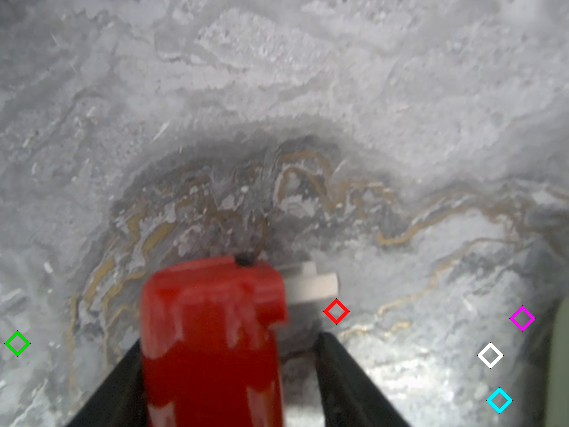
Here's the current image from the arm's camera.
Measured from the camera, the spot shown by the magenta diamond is 108 millimetres away.
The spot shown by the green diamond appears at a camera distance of 95 millimetres.
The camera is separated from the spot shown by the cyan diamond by 111 millimetres.
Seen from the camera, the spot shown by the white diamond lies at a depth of 108 millimetres.
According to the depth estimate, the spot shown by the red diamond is 102 millimetres from the camera.
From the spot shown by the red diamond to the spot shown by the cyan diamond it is 57 millimetres.
